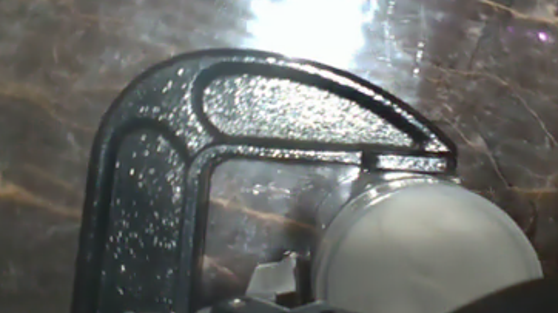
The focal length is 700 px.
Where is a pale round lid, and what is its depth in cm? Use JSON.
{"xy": [424, 247], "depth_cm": 20.7}
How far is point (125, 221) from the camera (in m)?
0.256
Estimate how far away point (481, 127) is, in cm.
27.8
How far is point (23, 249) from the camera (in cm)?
27.4
